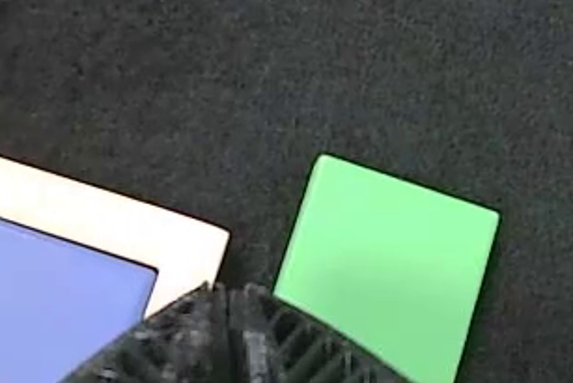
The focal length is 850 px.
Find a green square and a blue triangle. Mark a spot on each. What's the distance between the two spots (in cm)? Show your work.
Green square: at (387, 258), depth ≈ 15.4 cm
Blue triangle: at (34, 299), depth ≈ 14.8 cm
Offset across the image ≈ 6.3 cm
Depth offset = 15.4 - 14.8 = 0.6 cm
Distance = √(offset across the image² + depth offset²) = √(6.3² + 0.6²) = 6.3 cm
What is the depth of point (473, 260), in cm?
15.5
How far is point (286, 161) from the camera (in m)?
0.163
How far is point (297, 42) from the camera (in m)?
0.166
